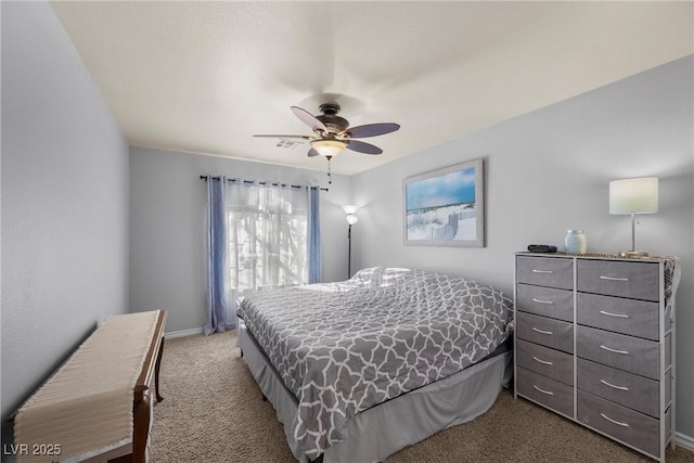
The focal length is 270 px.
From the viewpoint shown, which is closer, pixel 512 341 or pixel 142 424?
pixel 142 424

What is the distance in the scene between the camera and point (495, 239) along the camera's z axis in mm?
2863

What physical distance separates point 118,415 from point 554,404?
277 cm

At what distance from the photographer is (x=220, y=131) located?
3006 mm

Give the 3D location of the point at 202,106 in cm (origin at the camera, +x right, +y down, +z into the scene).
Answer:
(-130, -112, 242)

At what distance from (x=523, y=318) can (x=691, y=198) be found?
1318 mm

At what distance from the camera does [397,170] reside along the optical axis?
4117 millimetres

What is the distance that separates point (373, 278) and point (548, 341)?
2.00 metres

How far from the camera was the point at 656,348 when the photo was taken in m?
1.62

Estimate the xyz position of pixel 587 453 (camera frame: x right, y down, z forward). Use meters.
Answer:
(1.54, 1.43, 1.72)

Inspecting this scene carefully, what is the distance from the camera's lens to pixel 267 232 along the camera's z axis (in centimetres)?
427

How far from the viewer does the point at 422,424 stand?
186 centimetres

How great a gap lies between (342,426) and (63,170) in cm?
207

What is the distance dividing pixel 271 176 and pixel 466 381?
3.74m

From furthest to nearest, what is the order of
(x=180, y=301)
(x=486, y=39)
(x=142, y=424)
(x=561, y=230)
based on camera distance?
(x=180, y=301), (x=561, y=230), (x=486, y=39), (x=142, y=424)

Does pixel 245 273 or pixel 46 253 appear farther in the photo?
pixel 245 273

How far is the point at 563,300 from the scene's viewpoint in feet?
6.65

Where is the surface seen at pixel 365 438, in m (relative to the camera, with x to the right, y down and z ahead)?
(0.12, 1.26, 1.63)

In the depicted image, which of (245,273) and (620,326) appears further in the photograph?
(245,273)

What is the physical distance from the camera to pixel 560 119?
237cm

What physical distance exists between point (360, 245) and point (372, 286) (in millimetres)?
1587

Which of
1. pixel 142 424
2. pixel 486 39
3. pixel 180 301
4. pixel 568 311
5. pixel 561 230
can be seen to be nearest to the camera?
pixel 142 424

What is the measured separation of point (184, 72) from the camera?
1901mm
